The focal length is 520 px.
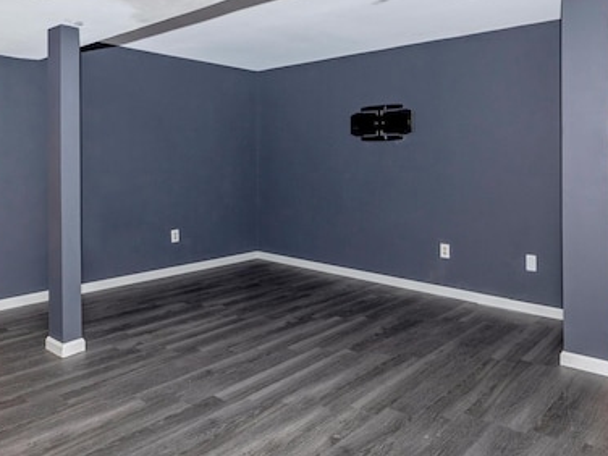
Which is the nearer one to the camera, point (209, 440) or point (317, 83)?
point (209, 440)

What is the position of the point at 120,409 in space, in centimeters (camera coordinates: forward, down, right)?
(278, 94, -97)

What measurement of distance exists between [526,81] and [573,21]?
123cm

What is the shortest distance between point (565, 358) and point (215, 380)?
2146 millimetres

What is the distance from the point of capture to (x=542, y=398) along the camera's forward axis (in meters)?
3.03

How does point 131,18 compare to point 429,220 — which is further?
point 429,220

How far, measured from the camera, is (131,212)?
17.3ft

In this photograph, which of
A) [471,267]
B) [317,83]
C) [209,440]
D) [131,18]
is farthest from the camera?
[317,83]

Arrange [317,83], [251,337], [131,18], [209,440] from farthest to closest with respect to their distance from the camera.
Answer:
[317,83] → [251,337] → [131,18] → [209,440]

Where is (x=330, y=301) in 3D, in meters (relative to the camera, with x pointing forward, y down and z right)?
(4.81, 0.64, 0.22)

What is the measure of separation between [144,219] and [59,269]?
1956 mm

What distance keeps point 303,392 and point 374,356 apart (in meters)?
0.71

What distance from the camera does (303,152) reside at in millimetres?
5998

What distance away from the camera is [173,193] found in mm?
5630

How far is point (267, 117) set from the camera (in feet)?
20.7

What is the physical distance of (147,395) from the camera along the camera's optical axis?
294cm

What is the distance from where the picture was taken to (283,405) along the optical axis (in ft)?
9.45

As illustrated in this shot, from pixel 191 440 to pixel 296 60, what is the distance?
4.29 m

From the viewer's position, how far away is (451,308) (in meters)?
4.68

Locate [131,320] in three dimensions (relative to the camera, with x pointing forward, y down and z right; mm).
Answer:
(4171, 731, -1383)

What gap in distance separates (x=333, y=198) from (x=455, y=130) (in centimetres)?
154

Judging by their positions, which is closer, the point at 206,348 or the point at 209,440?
the point at 209,440

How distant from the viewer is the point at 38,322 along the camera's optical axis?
4.13 metres
